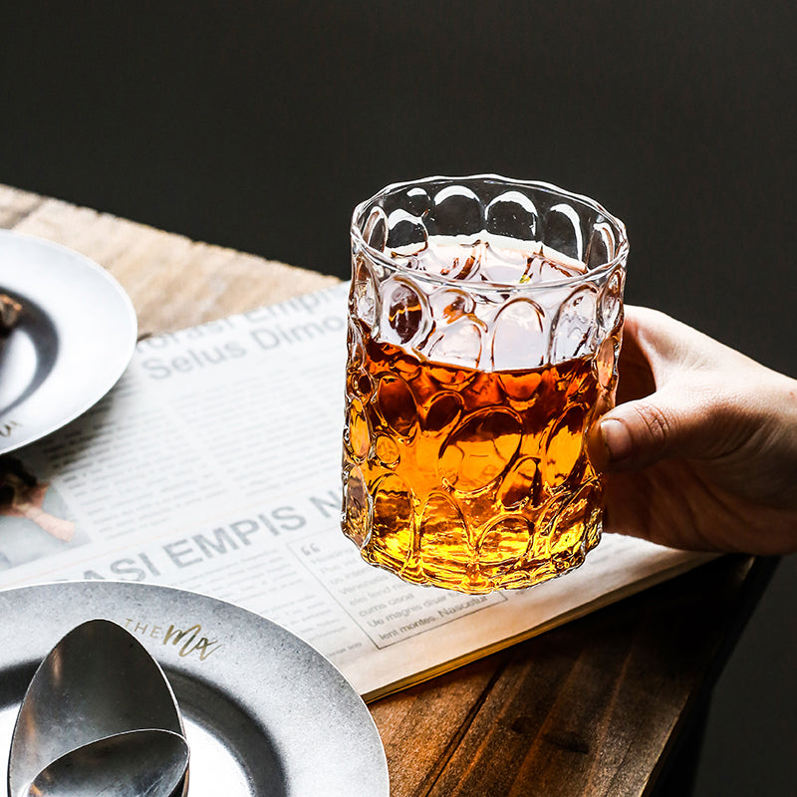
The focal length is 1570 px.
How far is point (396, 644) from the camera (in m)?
0.480
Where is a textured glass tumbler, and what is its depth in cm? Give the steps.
Position in the image: (479, 379)
Endpoints: (461, 591), (494, 175)
Apparent size = √((494 − 461)² + (591 − 175)²) = 417 px
Actual size ≈ 12.0 cm
Depth = focal length × actual size / apparent size = 1570 × 12.0 / 417 = 45.2 cm
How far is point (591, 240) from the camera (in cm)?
47.3
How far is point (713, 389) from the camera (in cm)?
50.1
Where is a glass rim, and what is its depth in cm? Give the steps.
Position in the image: (489, 285)
Endpoints: (352, 227), (627, 243)
Apparent size = √((627 − 352)² + (243 − 227)²) = 275 px
Actual size ≈ 7.8 cm
Depth = focal length × actual size / apparent size = 1570 × 7.8 / 275 = 44.5 cm
